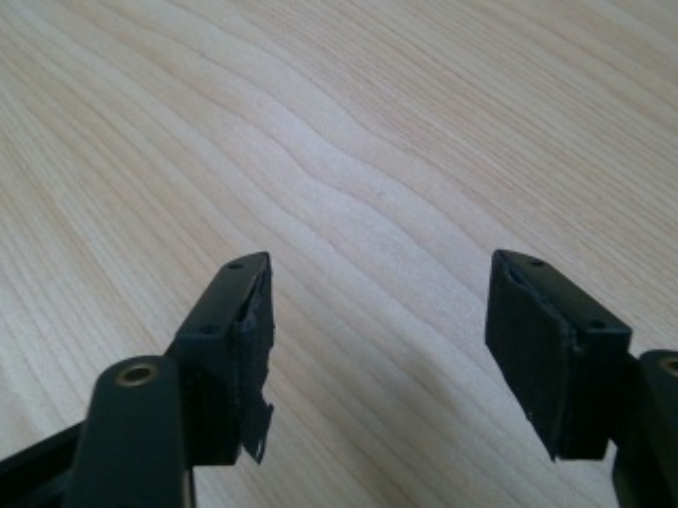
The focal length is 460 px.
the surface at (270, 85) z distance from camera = 17.1 cm
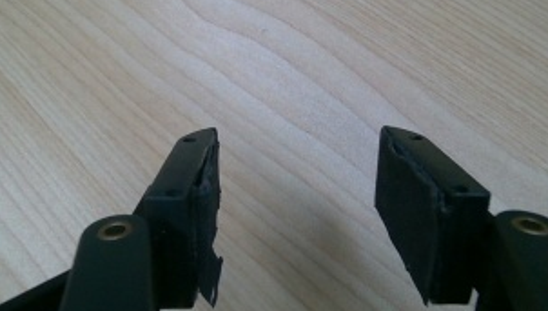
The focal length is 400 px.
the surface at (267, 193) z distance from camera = 13.1 cm
